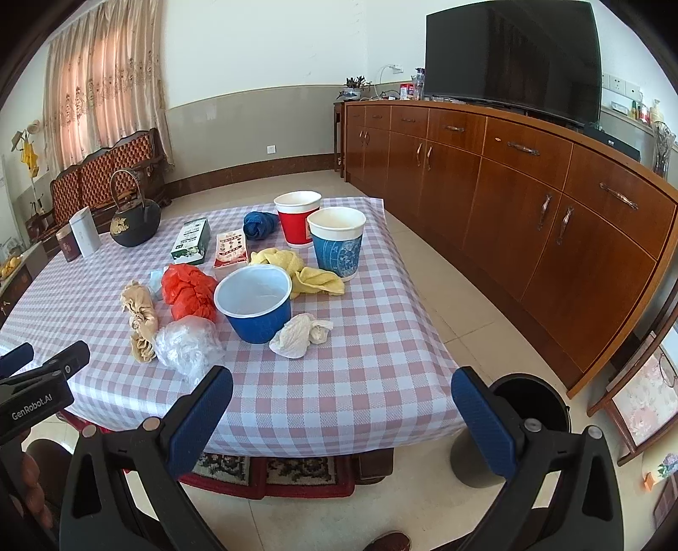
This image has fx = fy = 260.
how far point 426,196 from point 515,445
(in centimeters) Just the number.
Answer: 135.7
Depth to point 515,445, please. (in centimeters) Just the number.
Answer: 5.6
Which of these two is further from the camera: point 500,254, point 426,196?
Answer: point 426,196
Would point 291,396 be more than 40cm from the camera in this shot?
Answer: no
